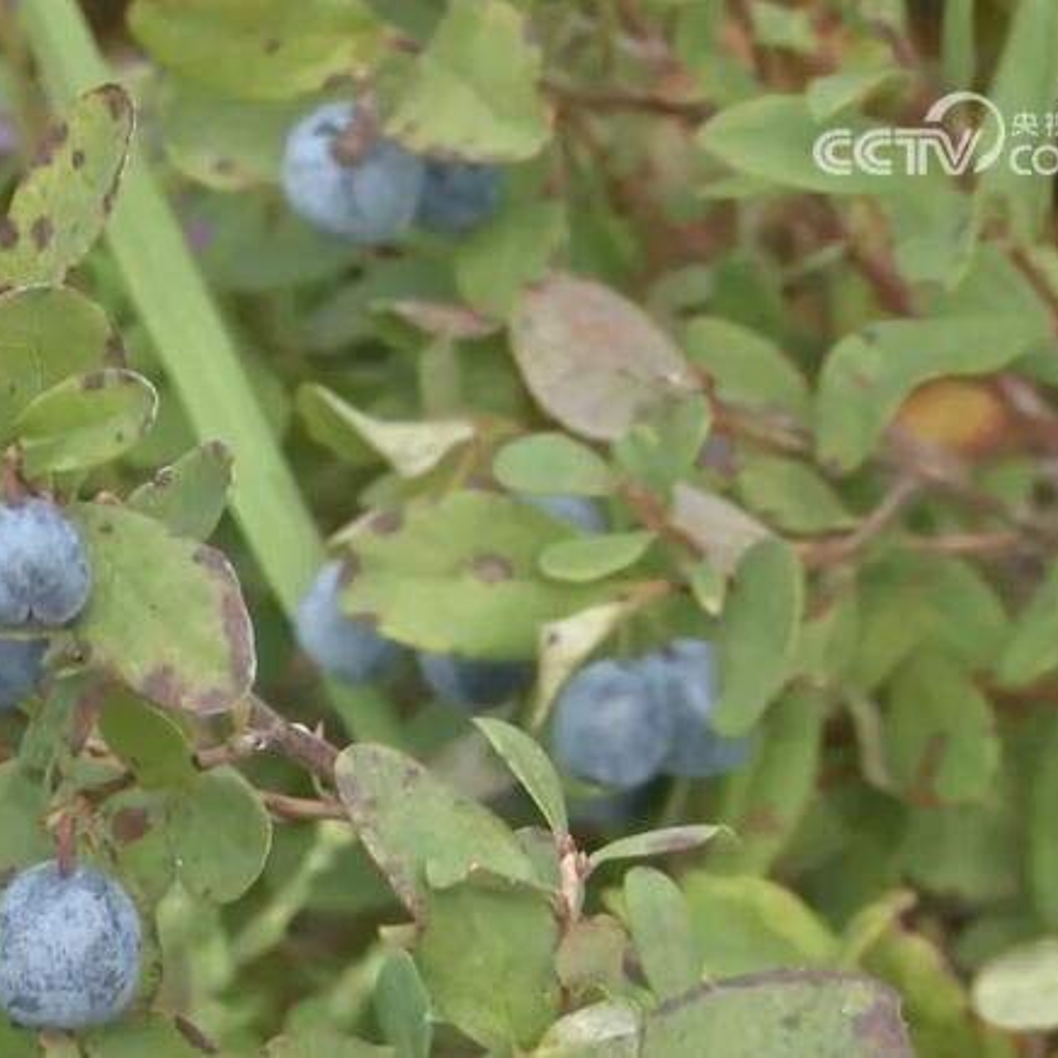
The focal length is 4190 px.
As seen in the photo, which lies farther from the camera: the blueberry at (64, 947) or the point at (328, 71)?

The point at (328, 71).

The point at (69, 695) — depth?

Approximately 12.5 inches.

Please compute the straight-line distance between the point at (23, 343) and the blueberry at (64, 947).

Approximately 1.8 inches.

How long would a straight line from the point at (69, 695) to the point at (328, 71) be?

Approximately 4.3 inches.

Depth of the point at (23, 343) from the viewer?

Approximately 12.1 inches.

What's the range from the camera to the point at (23, 462)?

Approximately 12.2 inches.

